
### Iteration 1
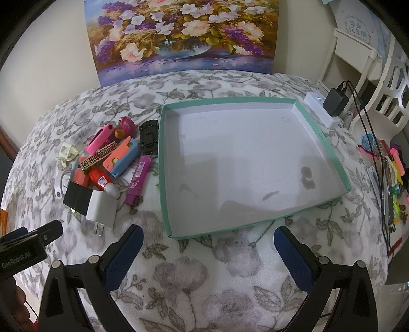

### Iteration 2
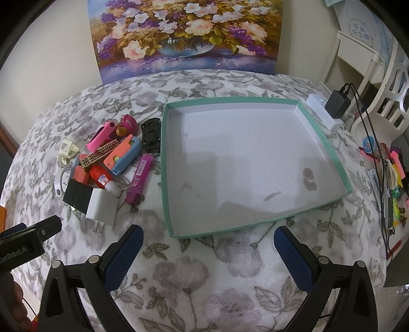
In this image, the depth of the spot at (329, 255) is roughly 16.5 centimeters.
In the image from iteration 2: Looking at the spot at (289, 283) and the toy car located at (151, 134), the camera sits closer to the spot at (289, 283).
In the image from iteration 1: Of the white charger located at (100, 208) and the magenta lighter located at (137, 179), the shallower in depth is the white charger.
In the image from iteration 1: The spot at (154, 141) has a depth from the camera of 23.2 centimeters.
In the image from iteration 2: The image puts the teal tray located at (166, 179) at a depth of 20.1 centimeters.
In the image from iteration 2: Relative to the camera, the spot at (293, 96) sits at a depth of 34.1 centimeters.
